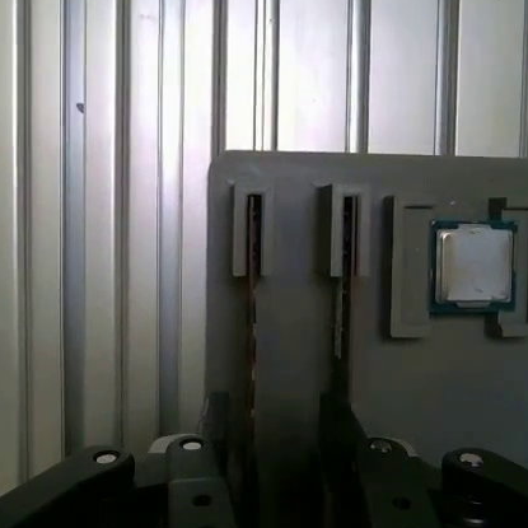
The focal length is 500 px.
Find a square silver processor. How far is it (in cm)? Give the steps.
Position in the image: (475, 253)
Opposite edges: (473, 306), (475, 224)
Span in the image = sqrt((475 - 473)^2 + (306 - 224)^2) = 82 px
Actual span ≈ 3.3 cm
Depth = focal length * actual span / span in the image = 500 * 3.3 / 82 = 20.1 cm
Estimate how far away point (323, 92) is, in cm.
21.3
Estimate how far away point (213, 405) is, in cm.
14.0
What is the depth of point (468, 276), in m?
0.201
